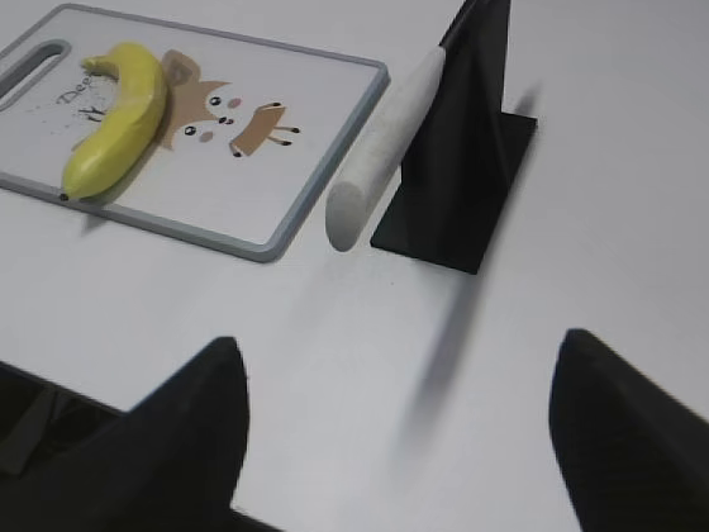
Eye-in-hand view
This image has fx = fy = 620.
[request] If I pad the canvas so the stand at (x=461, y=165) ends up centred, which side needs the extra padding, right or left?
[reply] right
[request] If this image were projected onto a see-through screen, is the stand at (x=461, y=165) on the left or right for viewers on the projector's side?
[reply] right
